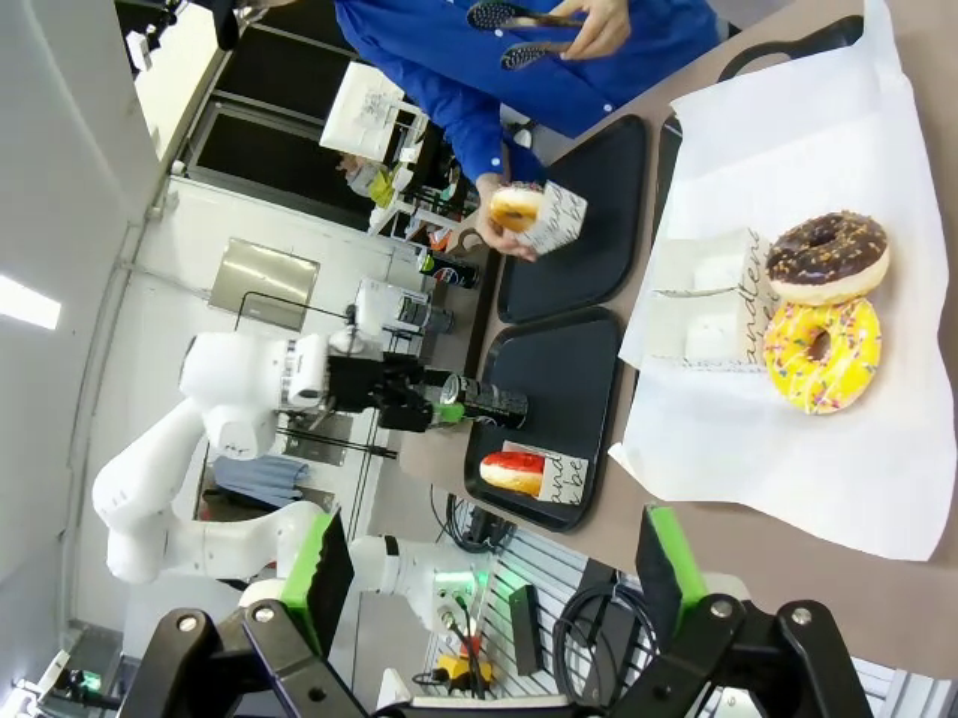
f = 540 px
> Planning a pinch grasp: is the black can at (490, 404) narrower than the 3 centimetres finger gap?
A) No
B) Yes
A) No
> the depth at the black can at (490, 404)?
A) 69.6 centimetres
B) 128.7 centimetres
C) 237.9 centimetres
A) 69.6 centimetres
> Check which of the white paper at (797, 141) and the yellow sprinkled donut at (824, 385) is farther from the camera.
A) the white paper
B) the yellow sprinkled donut
A) the white paper
